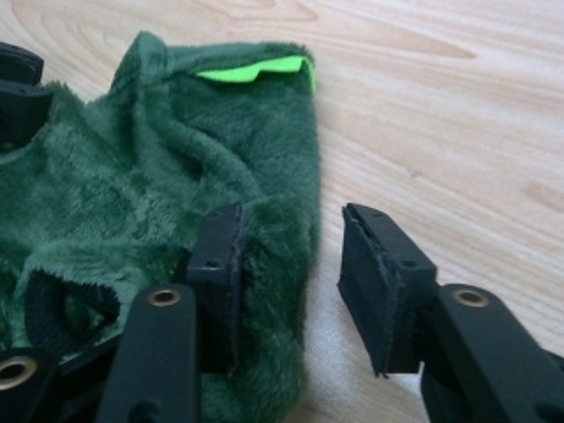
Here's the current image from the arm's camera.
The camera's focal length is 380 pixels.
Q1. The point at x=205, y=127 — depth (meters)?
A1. About 0.130 meters

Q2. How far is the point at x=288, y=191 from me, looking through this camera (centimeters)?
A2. About 11.3 centimeters

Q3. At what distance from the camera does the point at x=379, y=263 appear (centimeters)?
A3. About 7.8 centimeters

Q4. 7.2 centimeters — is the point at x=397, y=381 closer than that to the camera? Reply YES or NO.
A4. NO

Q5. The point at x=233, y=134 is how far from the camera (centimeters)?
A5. About 12.7 centimeters

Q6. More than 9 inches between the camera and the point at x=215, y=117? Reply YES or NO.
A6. NO

